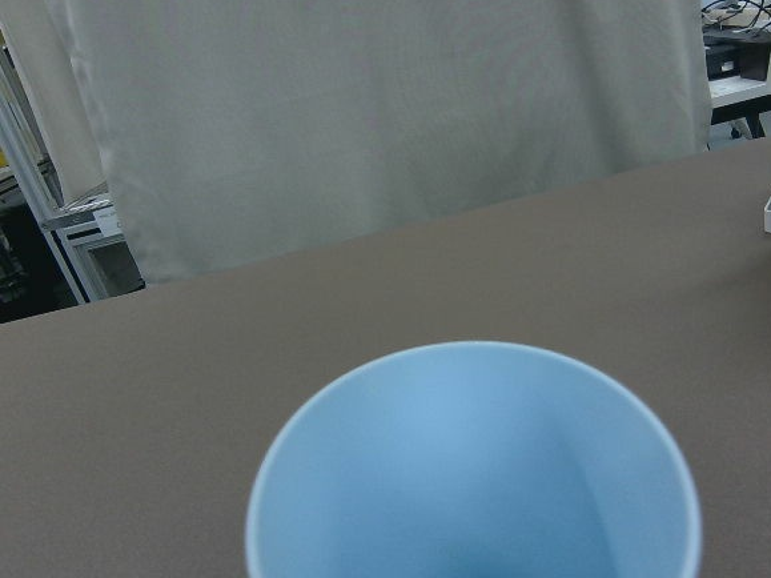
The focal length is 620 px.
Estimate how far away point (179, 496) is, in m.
0.27
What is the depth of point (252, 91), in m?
1.04
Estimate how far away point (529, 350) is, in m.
0.15
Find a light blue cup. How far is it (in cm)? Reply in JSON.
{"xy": [454, 458], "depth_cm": 15.7}
